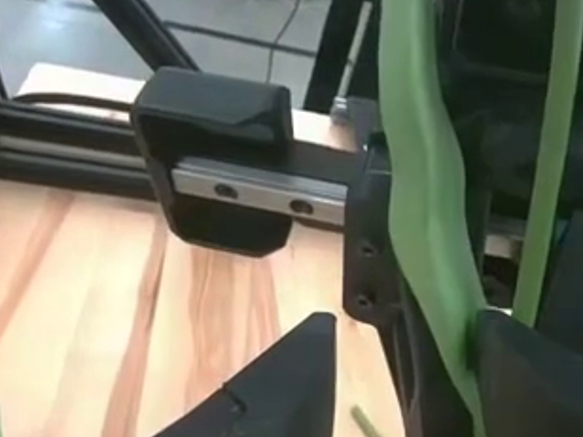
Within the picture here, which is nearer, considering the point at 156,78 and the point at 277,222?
the point at 156,78

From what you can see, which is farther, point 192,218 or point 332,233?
point 332,233

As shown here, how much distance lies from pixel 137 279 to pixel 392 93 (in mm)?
327

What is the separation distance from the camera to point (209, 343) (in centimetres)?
38.3

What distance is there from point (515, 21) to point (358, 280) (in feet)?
0.227

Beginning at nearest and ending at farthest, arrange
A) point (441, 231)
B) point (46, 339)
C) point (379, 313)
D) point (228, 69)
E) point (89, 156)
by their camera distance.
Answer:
point (441, 231), point (379, 313), point (46, 339), point (89, 156), point (228, 69)

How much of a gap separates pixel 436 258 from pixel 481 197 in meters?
0.031

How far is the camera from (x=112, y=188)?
0.467 metres

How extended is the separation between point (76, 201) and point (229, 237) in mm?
304

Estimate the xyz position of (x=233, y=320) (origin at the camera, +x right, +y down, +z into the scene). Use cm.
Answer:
(-3.6, 6.6, 40.0)

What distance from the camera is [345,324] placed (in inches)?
16.49

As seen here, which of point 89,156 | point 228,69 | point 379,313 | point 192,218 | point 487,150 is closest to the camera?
point 487,150

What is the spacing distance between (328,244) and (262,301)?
0.281 ft

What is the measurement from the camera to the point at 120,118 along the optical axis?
52.1cm

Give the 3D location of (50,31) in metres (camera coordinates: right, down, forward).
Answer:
(-0.874, -0.683, 2.334)

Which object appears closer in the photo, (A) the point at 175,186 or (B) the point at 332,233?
(A) the point at 175,186

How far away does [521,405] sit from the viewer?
8.2cm

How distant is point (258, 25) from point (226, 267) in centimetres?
253.9

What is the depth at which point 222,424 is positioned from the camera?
6.6 cm

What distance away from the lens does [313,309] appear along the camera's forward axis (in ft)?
1.391

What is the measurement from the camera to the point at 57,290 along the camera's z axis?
0.391m

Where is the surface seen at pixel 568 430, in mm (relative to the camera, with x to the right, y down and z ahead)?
(32, 25, 68)

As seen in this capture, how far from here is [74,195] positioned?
1.512 ft
